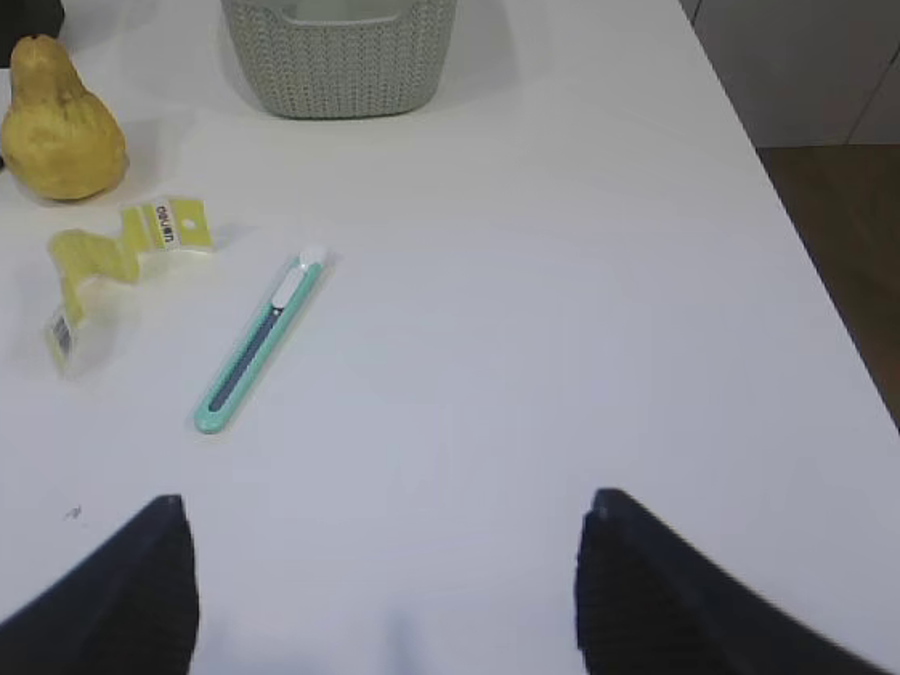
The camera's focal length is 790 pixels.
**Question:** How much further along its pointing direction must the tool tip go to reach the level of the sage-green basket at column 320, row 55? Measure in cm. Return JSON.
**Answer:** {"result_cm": 41.1}

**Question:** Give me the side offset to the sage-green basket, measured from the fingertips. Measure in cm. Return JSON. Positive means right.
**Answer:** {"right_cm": -3.0}

